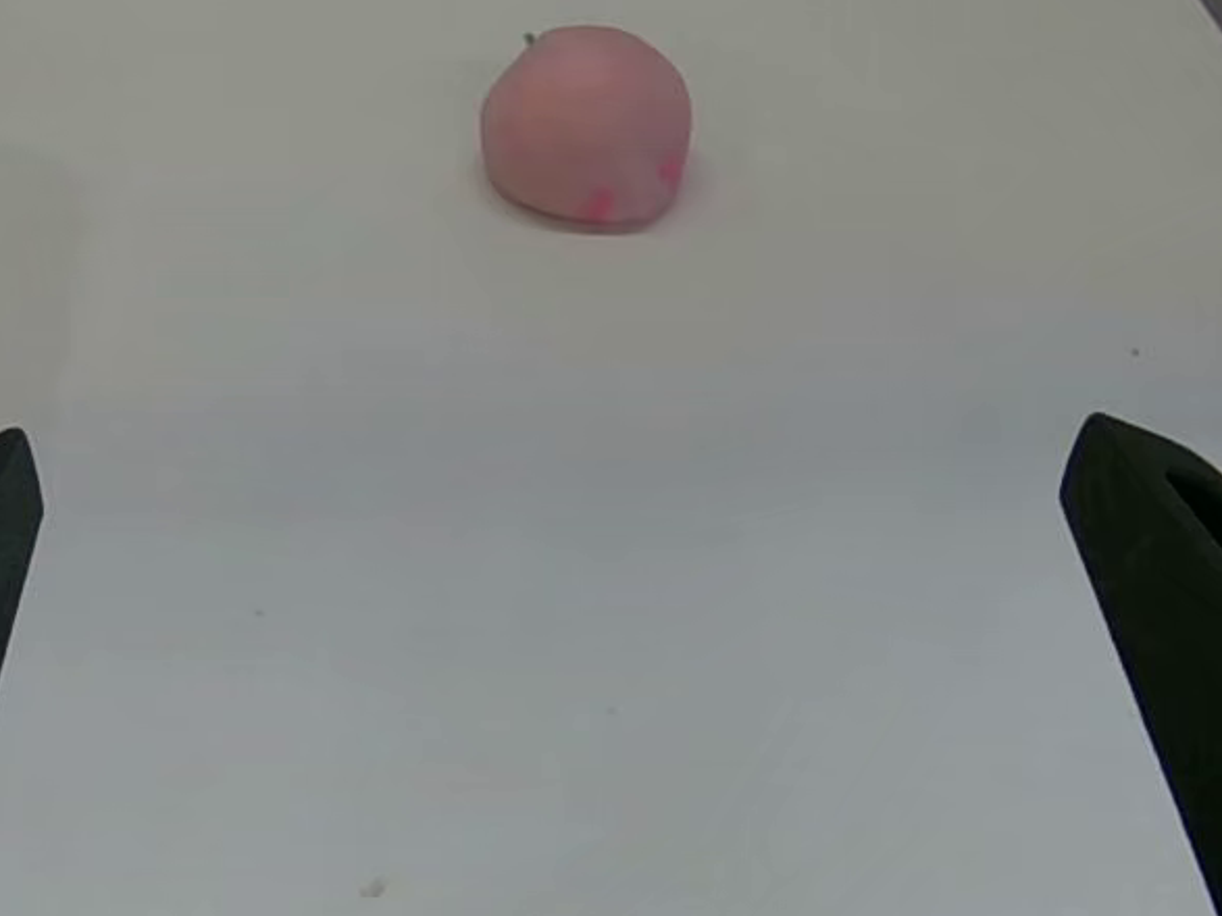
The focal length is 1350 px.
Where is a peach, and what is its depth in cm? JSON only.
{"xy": [588, 121], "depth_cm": 39.5}
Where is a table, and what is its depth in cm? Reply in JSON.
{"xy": [423, 596], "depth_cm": 31.6}
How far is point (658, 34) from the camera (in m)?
0.495
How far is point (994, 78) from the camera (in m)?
0.475
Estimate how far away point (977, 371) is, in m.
0.369
